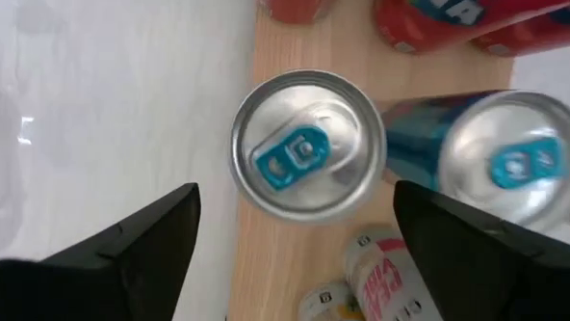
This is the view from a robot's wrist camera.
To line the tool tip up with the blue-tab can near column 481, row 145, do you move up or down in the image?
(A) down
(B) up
(B)
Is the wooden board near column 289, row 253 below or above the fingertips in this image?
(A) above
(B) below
(B)
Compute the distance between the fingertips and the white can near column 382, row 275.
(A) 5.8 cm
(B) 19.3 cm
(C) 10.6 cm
(C)
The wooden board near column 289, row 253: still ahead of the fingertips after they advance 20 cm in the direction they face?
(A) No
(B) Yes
(A)
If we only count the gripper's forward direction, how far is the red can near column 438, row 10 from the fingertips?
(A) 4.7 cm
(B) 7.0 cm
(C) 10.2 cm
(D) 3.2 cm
(B)
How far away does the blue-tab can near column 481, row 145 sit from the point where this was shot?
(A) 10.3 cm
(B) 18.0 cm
(A)
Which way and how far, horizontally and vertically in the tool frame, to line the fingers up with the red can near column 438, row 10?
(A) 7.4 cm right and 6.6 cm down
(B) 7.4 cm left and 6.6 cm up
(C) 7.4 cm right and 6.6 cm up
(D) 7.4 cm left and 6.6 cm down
(C)
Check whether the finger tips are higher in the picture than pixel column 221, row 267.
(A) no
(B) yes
(B)
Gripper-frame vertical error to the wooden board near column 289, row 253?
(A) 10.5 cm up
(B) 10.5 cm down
(B)
